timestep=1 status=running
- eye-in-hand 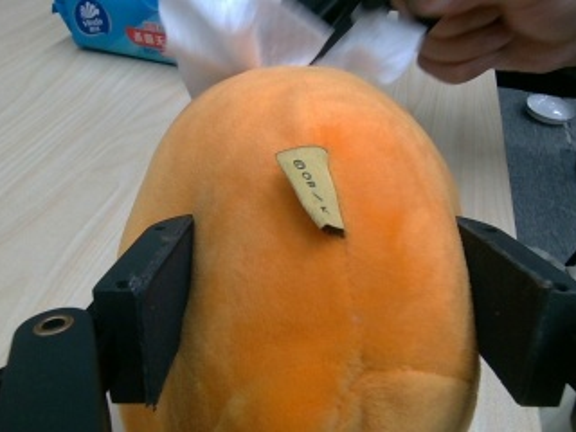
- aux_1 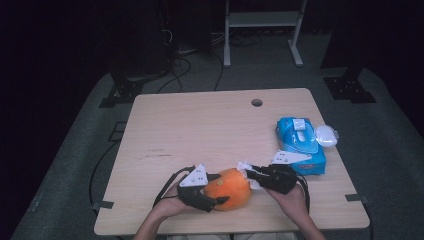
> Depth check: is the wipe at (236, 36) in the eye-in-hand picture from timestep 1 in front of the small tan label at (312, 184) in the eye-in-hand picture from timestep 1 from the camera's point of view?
No.
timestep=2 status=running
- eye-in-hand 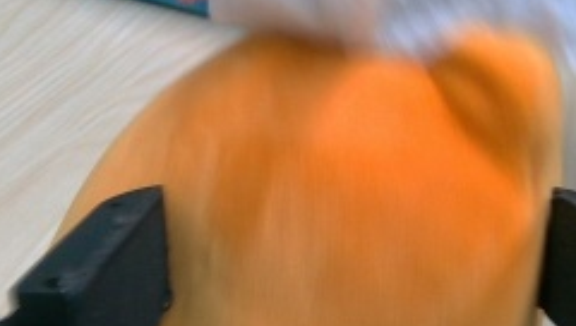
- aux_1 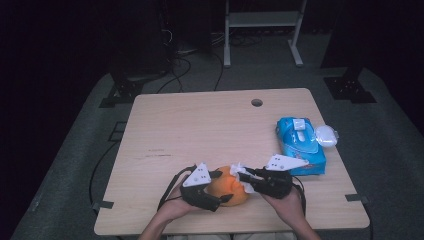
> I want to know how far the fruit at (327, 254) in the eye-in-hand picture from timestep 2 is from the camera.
8.2 centimetres.
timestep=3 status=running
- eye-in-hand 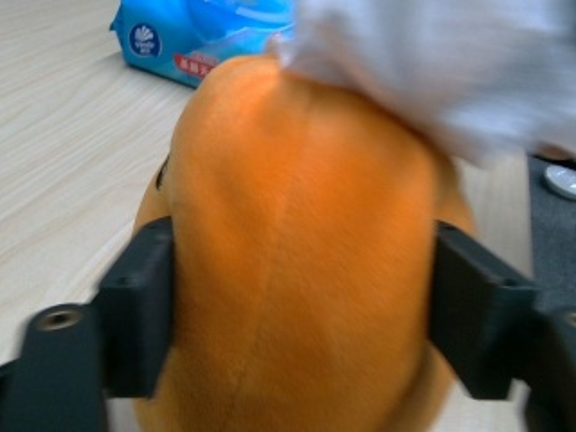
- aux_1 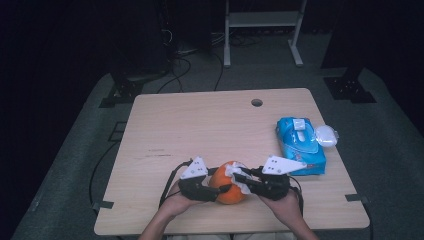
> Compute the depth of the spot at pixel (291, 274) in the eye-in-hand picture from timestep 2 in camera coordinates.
8.3 centimetres.
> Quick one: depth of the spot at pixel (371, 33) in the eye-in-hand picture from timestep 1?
14.7 centimetres.
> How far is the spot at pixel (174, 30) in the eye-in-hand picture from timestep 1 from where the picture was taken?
12.4 centimetres.
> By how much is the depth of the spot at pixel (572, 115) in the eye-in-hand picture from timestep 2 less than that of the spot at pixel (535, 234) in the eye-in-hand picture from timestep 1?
74.0 centimetres.
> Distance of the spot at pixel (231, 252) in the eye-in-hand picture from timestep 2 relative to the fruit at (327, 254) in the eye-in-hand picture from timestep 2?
1.6 centimetres.
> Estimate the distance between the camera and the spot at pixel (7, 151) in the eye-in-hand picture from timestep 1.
25.1 centimetres.
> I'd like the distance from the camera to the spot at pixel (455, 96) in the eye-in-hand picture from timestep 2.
8.4 centimetres.
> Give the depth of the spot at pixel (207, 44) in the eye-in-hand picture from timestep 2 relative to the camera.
32.2 centimetres.
